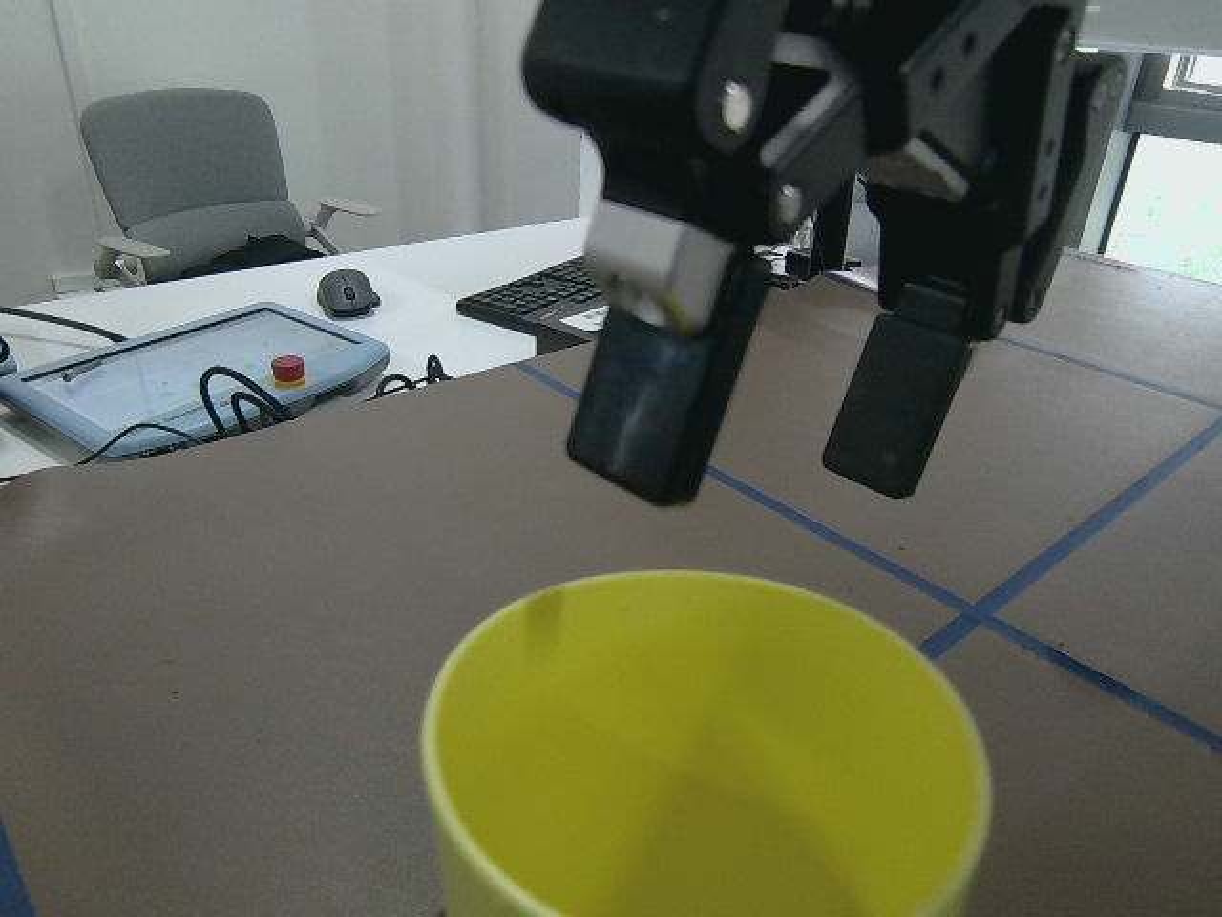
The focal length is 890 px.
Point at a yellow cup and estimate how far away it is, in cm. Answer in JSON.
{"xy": [655, 744], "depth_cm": 15.3}
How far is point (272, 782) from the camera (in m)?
0.34
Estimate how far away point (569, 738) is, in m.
0.15
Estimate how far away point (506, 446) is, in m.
0.58
